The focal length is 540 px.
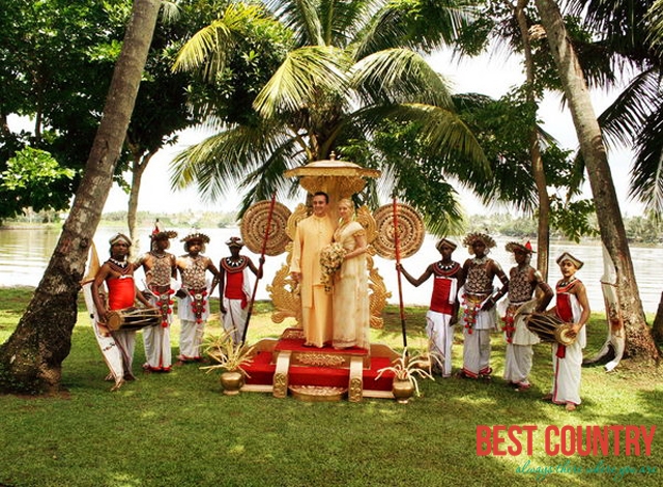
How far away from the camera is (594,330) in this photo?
34.1 ft

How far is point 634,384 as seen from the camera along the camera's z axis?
652cm

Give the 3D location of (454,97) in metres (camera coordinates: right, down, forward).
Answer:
(2.43, -2.88, 10.73)

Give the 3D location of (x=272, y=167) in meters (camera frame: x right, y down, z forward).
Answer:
(-1.26, -1.64, 11.71)

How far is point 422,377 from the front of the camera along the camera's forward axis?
630cm

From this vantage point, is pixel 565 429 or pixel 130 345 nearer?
pixel 565 429

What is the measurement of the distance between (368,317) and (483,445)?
2128 mm

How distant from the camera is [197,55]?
27.8 ft

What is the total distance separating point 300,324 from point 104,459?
3.14 m

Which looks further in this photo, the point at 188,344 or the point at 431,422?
the point at 188,344

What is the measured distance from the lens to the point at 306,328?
635 cm

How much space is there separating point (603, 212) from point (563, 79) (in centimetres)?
193

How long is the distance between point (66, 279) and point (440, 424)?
3.88 meters

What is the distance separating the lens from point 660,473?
13.2 ft

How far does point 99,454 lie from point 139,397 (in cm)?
148

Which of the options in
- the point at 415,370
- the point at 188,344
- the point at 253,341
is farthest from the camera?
the point at 253,341

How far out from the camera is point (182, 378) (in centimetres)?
637

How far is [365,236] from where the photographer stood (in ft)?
20.3

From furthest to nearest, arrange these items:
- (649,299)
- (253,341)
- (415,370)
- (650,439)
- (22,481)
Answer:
1. (649,299)
2. (253,341)
3. (415,370)
4. (650,439)
5. (22,481)

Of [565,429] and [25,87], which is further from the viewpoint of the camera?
[25,87]

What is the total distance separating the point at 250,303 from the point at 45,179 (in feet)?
13.3

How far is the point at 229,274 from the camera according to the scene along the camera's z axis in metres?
7.47

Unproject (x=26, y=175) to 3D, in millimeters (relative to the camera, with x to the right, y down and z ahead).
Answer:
(-4683, -1042, 8328)
